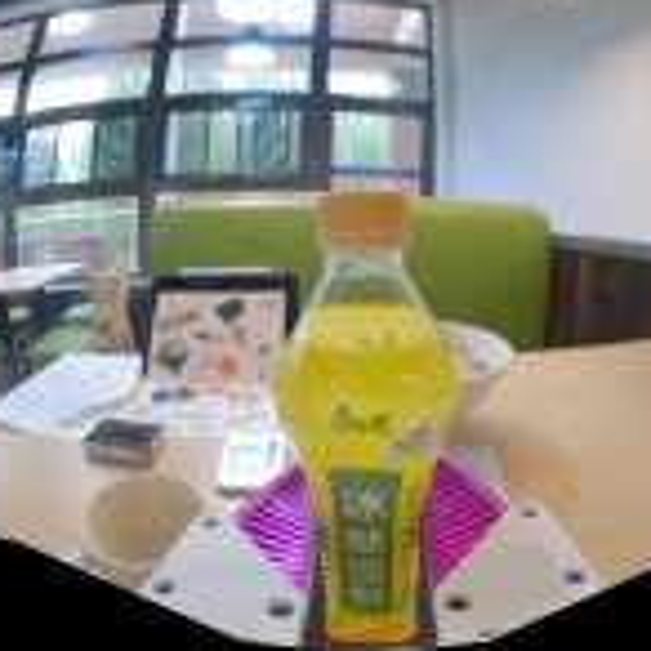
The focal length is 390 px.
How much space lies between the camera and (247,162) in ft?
9.367

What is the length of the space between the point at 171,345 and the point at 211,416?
0.580ft

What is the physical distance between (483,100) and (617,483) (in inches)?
101.33

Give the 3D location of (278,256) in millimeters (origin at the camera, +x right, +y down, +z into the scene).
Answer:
(-143, -205, 1151)

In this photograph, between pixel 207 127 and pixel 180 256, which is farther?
pixel 207 127

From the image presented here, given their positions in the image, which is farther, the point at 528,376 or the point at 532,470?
the point at 528,376

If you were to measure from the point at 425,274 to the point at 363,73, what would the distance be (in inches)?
100.25

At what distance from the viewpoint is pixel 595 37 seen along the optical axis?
3.079ft

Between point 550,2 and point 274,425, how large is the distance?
213.1cm

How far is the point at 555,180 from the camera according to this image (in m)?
1.494

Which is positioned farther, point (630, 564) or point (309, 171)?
point (309, 171)

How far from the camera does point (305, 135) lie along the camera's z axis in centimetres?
286.5

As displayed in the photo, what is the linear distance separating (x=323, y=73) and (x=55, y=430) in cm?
320.7

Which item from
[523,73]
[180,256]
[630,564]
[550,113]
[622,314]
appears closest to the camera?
[630,564]

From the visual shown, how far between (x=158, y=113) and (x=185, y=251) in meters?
2.221

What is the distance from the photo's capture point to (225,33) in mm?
2483

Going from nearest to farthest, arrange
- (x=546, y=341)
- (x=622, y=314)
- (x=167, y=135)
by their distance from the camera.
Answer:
1. (x=622, y=314)
2. (x=546, y=341)
3. (x=167, y=135)

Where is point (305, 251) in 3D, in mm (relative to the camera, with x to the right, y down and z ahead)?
(-63, -219, 1152)

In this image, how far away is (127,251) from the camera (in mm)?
2829

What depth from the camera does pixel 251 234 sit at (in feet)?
3.725

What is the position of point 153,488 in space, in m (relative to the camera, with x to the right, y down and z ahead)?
(-0.113, 0.105, 0.218)

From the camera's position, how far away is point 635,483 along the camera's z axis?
0.265 meters

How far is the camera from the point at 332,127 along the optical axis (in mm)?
2869
